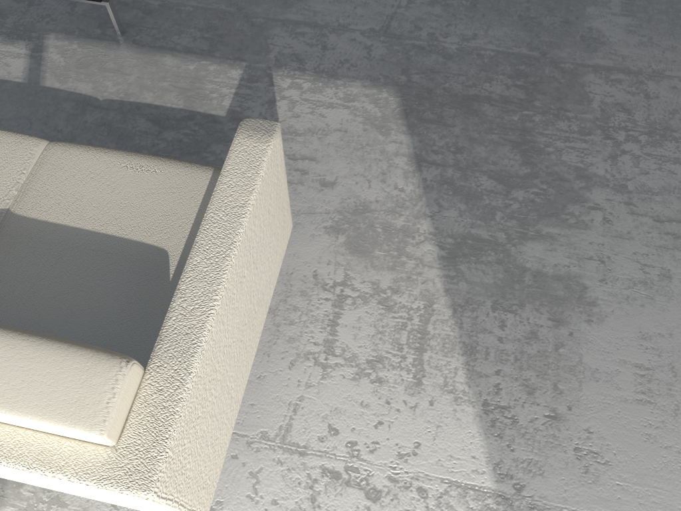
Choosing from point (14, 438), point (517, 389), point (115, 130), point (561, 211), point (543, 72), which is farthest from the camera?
point (543, 72)

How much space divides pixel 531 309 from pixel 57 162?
1.36 metres

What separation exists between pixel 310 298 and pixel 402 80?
0.94m

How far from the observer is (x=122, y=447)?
960 mm

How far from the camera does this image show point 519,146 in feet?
6.64

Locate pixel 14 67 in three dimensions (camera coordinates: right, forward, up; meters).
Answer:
(-1.22, 2.20, 0.70)

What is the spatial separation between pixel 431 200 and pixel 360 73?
2.00 ft

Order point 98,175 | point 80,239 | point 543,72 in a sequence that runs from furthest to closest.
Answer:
point 543,72
point 98,175
point 80,239

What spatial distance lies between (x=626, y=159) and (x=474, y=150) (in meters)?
0.51

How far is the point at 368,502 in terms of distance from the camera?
1.47 m

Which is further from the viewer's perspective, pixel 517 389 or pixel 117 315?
pixel 517 389

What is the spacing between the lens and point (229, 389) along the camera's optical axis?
1290mm

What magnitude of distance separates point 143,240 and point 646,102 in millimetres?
1806

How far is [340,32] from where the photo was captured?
230cm

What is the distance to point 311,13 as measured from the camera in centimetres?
235

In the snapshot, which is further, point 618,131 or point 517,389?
point 618,131

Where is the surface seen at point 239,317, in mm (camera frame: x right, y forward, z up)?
(-216, 1255, -132)

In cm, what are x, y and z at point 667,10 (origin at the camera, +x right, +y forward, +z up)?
(131, 237, 98)

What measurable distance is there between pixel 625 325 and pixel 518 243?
384 mm

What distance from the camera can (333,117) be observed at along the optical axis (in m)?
2.08

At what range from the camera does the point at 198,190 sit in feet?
4.81

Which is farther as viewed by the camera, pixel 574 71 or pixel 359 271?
pixel 574 71

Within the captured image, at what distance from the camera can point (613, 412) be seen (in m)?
1.58
